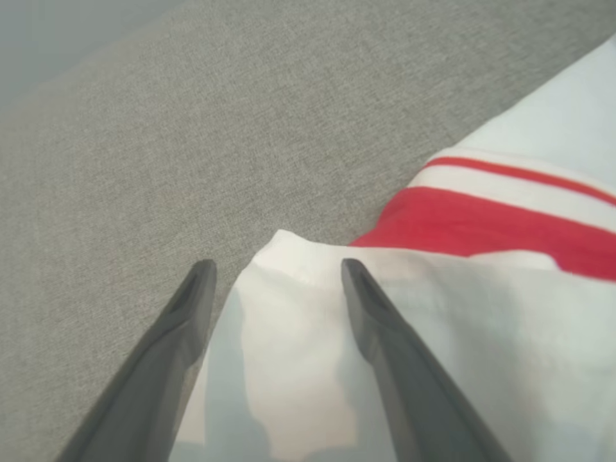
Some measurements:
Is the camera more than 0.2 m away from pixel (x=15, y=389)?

no

